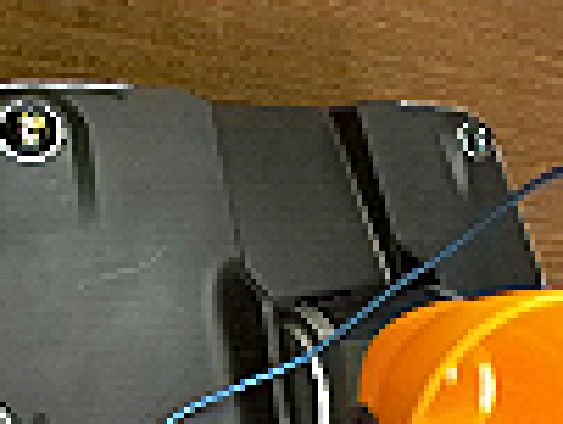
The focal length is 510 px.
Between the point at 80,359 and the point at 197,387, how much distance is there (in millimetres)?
94

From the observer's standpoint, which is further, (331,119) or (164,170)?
(331,119)

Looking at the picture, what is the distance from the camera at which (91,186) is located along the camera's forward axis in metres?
0.440

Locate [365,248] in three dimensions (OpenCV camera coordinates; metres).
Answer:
(0.097, 0.042, 0.584)

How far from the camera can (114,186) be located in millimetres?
447

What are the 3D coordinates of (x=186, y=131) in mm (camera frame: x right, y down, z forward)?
(-92, -79, 495)

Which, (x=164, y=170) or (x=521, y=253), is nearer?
(x=164, y=170)

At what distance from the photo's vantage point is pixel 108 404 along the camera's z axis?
0.389m

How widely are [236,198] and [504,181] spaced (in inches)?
15.53

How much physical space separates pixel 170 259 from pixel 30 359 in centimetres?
12.9

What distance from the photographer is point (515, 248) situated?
2.184ft

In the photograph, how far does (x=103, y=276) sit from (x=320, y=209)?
25.8 cm

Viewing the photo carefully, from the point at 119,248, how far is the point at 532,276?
52.6 centimetres

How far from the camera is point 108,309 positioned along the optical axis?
0.412 meters

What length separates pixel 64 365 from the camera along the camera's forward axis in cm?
38.8

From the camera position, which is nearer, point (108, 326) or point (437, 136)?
point (108, 326)

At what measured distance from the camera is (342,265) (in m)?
0.560

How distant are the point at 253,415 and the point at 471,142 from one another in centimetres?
46.5

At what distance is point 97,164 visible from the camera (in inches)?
17.63

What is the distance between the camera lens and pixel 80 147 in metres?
0.447

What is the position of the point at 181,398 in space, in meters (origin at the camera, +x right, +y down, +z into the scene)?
(-0.080, 0.149, 0.405)
